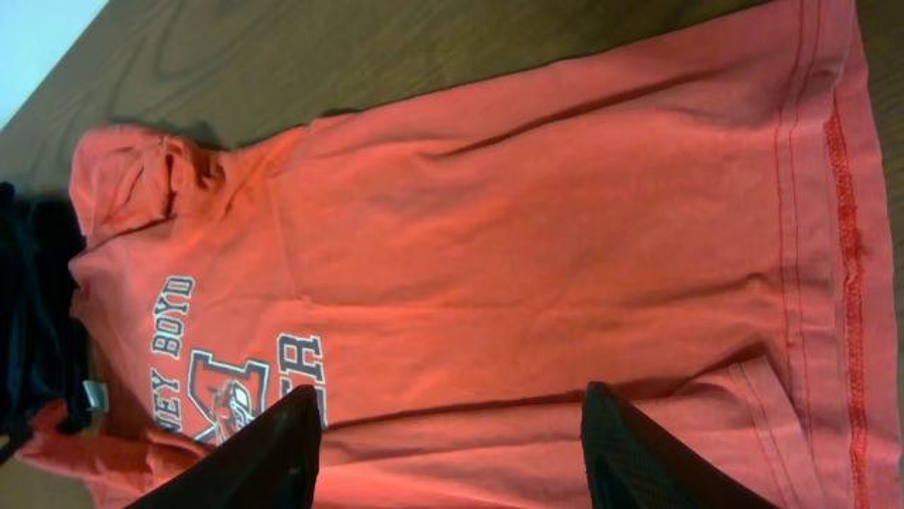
Relative to the jaws, the side-to-side position of the orange-red garment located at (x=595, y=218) is 8 centimetres right.
The approach depth from the fingertips to the orange-red garment is about 18 centimetres.
